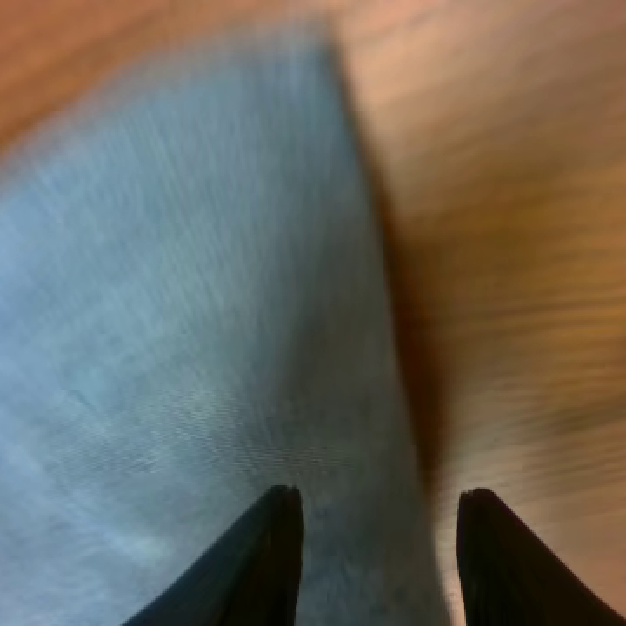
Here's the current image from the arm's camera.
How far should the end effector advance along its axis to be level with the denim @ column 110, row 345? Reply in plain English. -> The denim @ column 110, row 345: 0.091 m.
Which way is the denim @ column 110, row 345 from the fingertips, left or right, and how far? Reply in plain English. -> Approximately 0.088 m left.
